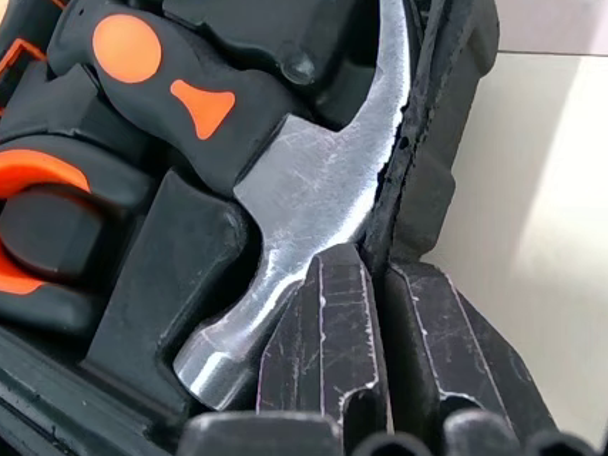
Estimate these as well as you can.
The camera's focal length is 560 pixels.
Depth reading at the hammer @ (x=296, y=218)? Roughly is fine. About 122 mm
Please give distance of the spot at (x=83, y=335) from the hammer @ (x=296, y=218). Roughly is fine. About 68 mm
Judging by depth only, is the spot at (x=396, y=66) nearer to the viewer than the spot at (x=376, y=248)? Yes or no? No
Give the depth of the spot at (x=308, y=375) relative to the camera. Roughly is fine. About 65 mm
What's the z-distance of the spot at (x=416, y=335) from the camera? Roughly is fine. About 71 mm
